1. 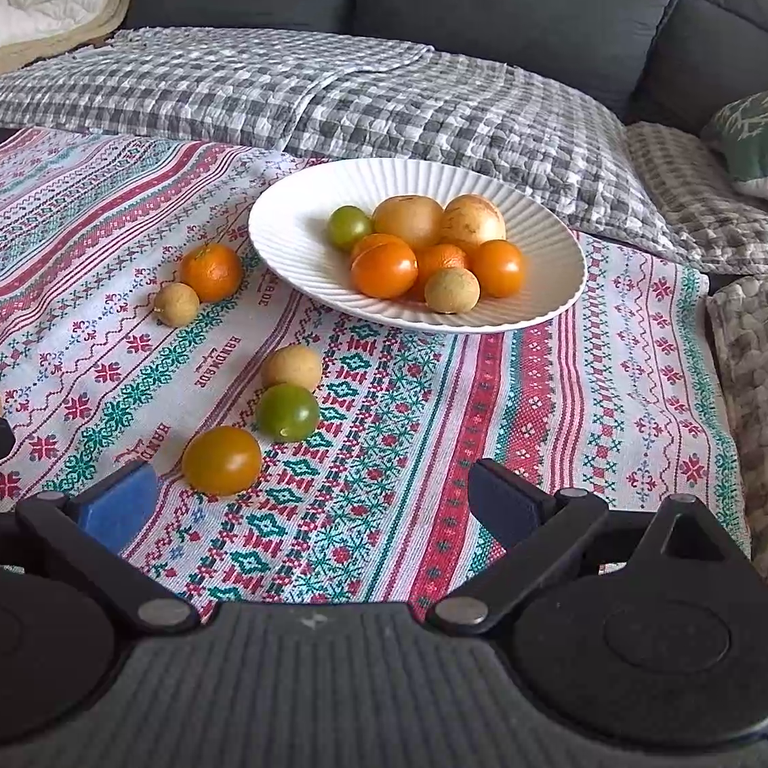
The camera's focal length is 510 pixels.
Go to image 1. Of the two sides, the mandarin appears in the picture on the left.
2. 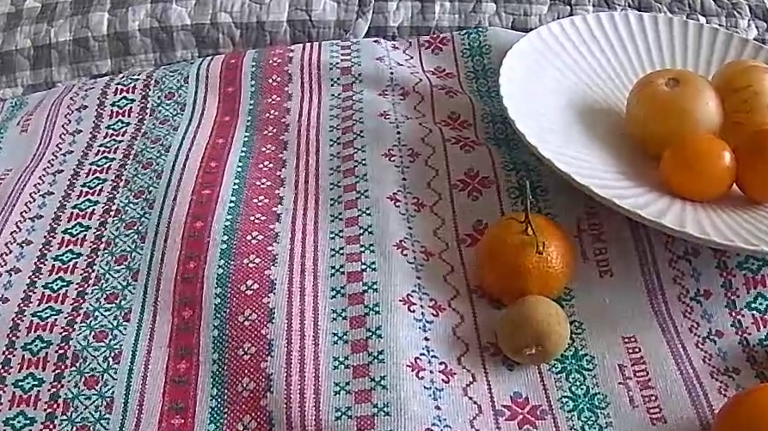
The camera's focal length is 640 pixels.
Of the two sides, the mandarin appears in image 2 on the right.
